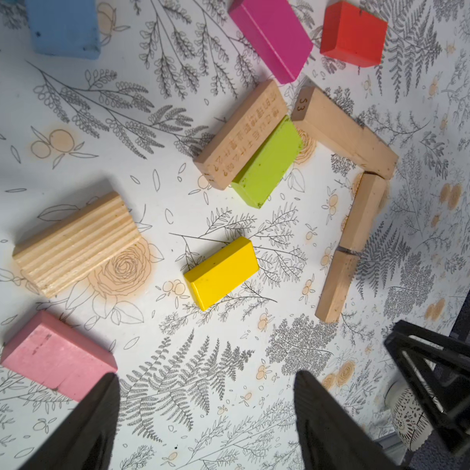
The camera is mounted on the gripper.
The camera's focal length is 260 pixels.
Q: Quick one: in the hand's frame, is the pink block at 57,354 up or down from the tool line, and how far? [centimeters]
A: Go 3.9 centimeters down.
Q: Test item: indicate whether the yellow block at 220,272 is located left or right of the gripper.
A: Right!
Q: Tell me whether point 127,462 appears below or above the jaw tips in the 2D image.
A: Point 127,462 appears below the jaw tips in the 2D image.
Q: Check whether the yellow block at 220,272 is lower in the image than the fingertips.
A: No.
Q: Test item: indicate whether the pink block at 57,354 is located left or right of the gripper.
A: Left!
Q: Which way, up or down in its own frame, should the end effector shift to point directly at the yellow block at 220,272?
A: Go down.
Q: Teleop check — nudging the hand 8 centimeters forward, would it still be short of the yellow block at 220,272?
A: Yes
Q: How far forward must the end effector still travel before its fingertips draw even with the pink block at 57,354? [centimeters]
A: That'd be 4.4 centimeters.
